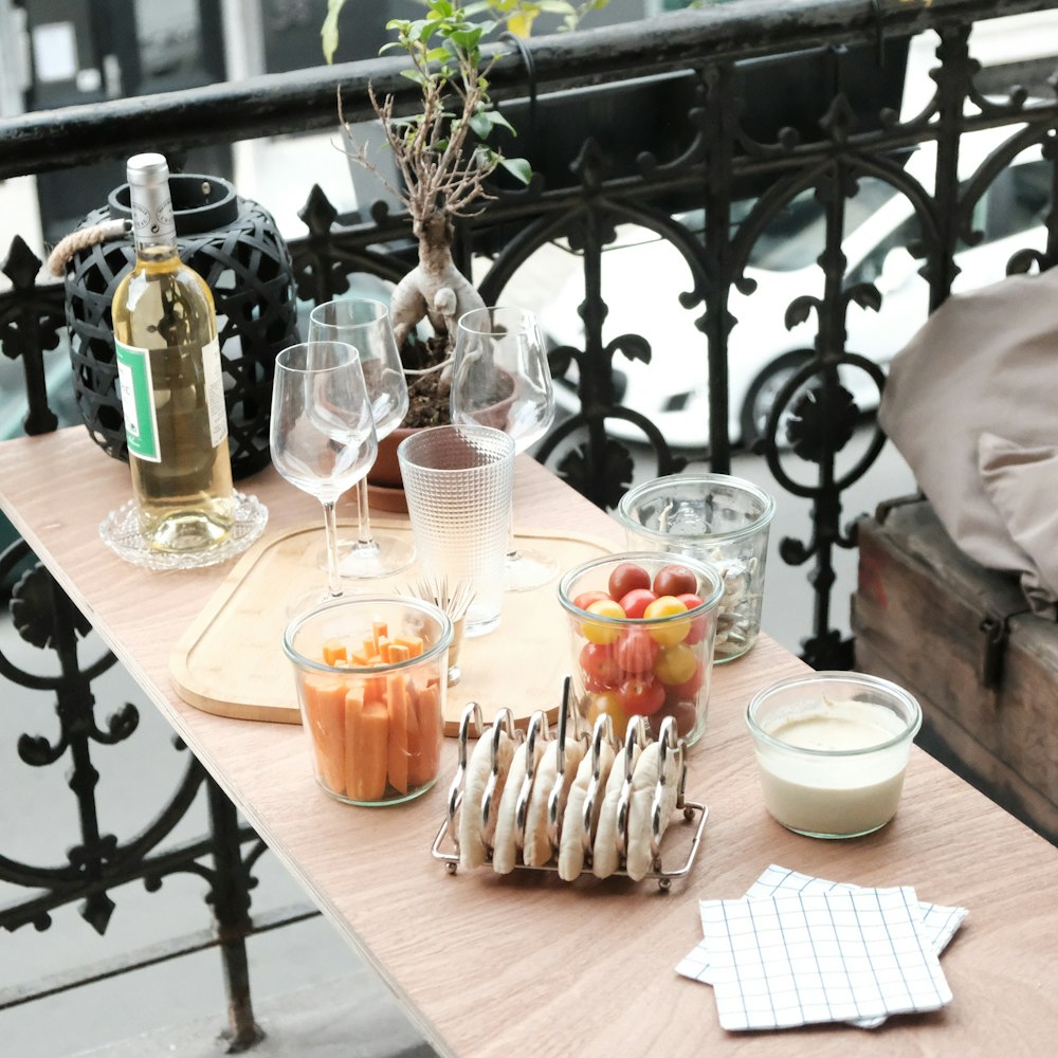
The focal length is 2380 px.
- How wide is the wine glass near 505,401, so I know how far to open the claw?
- about 0.08 meters
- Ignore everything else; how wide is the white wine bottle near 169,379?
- about 0.07 meters
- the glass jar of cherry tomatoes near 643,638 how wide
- about 0.09 meters
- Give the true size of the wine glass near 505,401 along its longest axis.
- about 0.20 meters
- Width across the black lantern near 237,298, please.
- about 0.22 meters
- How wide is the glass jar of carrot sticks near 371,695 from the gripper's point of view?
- about 0.09 meters
